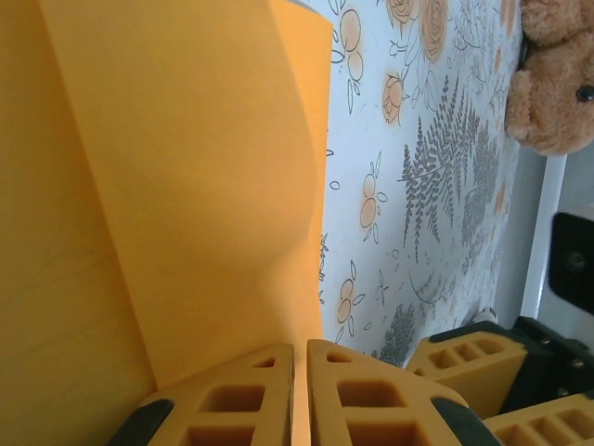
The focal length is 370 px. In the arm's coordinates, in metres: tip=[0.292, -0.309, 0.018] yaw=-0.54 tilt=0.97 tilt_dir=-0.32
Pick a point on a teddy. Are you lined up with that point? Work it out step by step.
Teddy: pixel (557, 84)
Going straight down, the gripper lands at: (292, 355)
Gap right in the image ≈ 0.399 m
Gap up in the image ≈ 0.093 m
Image right, in the arm's axes = (cos(yaw), sin(yaw)) = (cos(-0.54), sin(-0.54)) = (0.858, -0.514)
Image up, in the arm's axes = (-sin(yaw), cos(yaw)) = (0.514, 0.858)
Move = gap right · image right + gap up · image up = 0.399 · (0.858, -0.514) + 0.093 · (0.514, 0.858) = (0.390, -0.125) m
New position = tip + move = (0.292, -0.309) + (0.390, -0.125) = (0.682, -0.434) m
Length of the move = √(0.390² + (-0.125)²) = 0.410 m
Lined up (within 0.02 m)? 0.410 ≥ 0.02, so no
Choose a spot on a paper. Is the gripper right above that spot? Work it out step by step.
Paper: pixel (187, 186)
Going straight down, the gripper lands at: (292, 355)
Gap right in the image ≈ -0.026 m
Gap up in the image ≈ 0.047 m
Image right, in the arm's axes = (cos(yaw), sin(yaw)) = (cos(-0.54), sin(-0.54)) = (0.858, -0.514)
Image up, in the arm's axes = (-sin(yaw), cos(yaw)) = (0.514, 0.858)
Move = gap right · image right + gap up · image up = -0.026 · (0.858, -0.514) + 0.047 · (0.514, 0.858) = (0.002, 0.054) m
New position = tip + move = (0.292, -0.309) + (0.002, 0.054) = (0.294, -0.255) m
Length of the move = √(0.002² + 0.054²) = 0.054 m
Lined up (within 0.02 m)? 0.054 ≥ 0.02, so no
